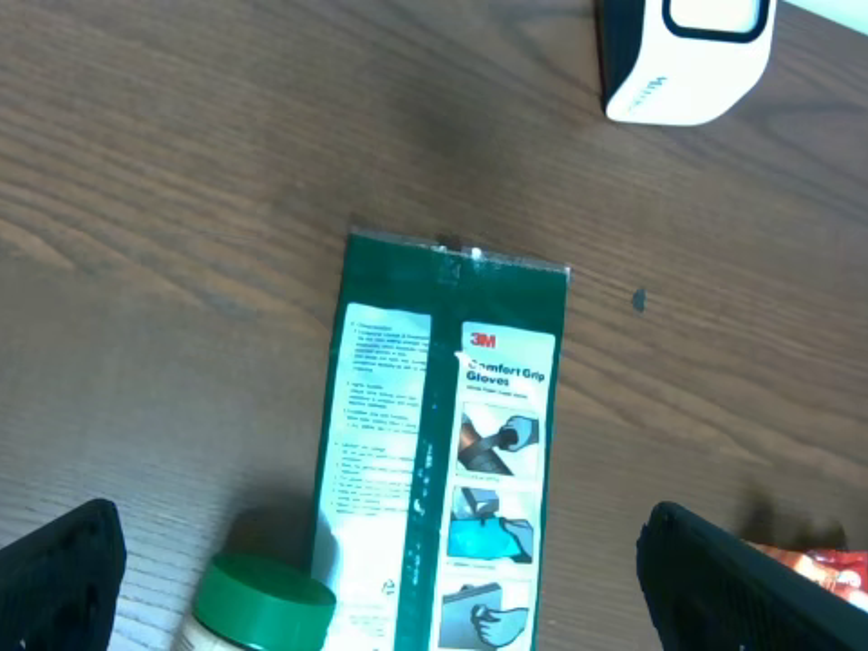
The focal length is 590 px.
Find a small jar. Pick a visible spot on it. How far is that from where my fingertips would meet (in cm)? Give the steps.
Where the fingertips would meet: pixel (371, 533), depth: about 9.5 cm
Small jar: pixel (261, 608), depth: about 25.4 cm
Forward = object depth - fingertip depth = 25.4 - 9.5 = 15.9 cm
Right of the fingertips: about -4.9 cm
Down from the fingertips: about 8.9 cm
Straight-line distance = sqrt(forward^2 + right^2 + down^2) = sqrt(15.9^2 + (-4.9)^2 + 8.9^2) = 18.9 cm
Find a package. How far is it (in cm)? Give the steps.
Location: (451, 315)
Edge pixels: (322, 439), (547, 460)
Size in pixels = sqrt((547 - 322)^2 + (460 - 439)^2) = 226 px
True size: about 13.4 cm
Distance = focal length * true size / size in pixels = 590 * 13.4 / 226 = 35.0 cm
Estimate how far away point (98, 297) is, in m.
0.323
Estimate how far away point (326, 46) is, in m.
0.370
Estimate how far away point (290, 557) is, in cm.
32.2
